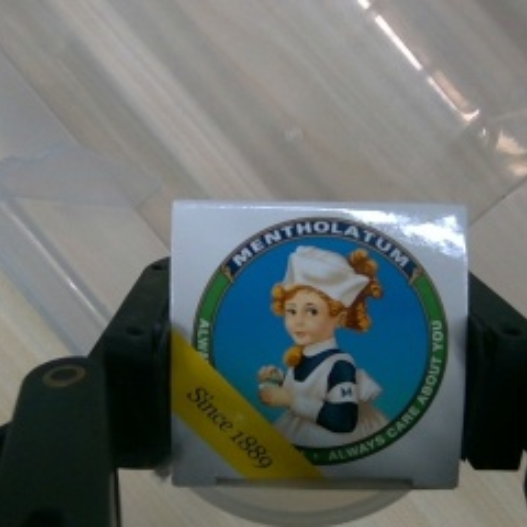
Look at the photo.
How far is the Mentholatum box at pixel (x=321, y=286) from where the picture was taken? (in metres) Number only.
0.078
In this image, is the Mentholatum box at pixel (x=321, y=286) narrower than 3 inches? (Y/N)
Y
